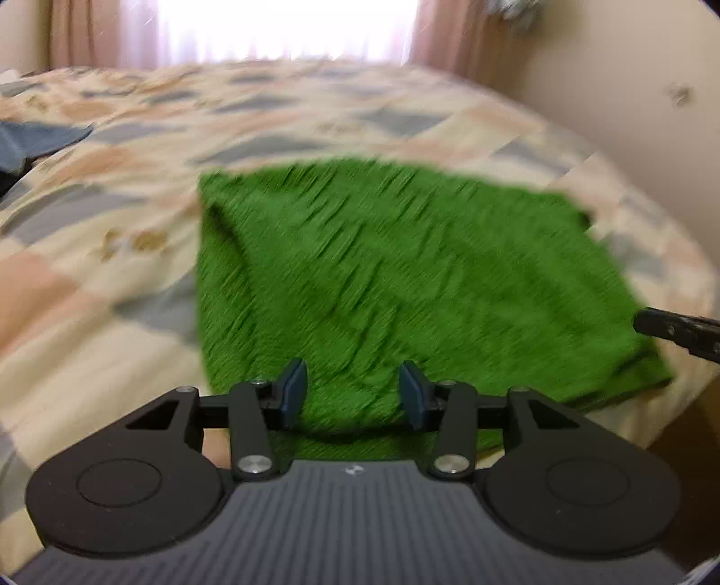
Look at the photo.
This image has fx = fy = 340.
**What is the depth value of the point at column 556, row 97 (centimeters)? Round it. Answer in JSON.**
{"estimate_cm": 156}

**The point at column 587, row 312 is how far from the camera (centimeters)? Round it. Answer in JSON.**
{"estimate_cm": 22}

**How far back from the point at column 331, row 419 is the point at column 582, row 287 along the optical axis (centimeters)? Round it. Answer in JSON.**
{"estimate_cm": 10}

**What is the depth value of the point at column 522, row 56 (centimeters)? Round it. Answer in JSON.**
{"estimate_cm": 169}

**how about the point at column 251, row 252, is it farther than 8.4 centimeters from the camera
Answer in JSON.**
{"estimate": true}

